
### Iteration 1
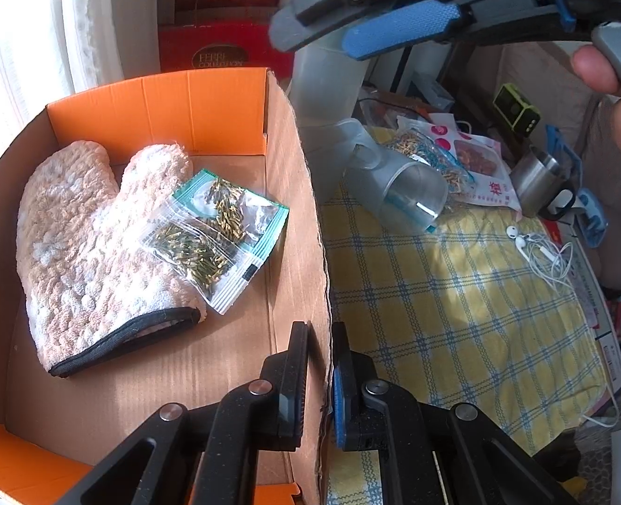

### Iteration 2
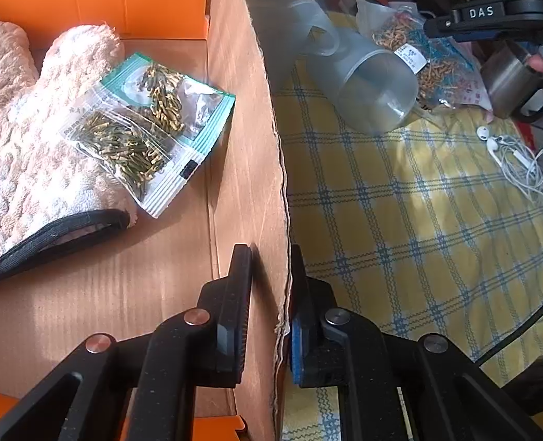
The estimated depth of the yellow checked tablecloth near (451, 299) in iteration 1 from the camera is 0.245 metres.
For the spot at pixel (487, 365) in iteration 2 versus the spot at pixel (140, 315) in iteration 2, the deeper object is the spot at pixel (487, 365) in iteration 2.
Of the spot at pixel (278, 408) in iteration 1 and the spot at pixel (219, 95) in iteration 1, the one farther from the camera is the spot at pixel (219, 95) in iteration 1.
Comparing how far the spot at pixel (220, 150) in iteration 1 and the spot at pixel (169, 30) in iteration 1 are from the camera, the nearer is the spot at pixel (220, 150) in iteration 1.
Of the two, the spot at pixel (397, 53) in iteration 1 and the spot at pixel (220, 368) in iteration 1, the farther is the spot at pixel (397, 53) in iteration 1.
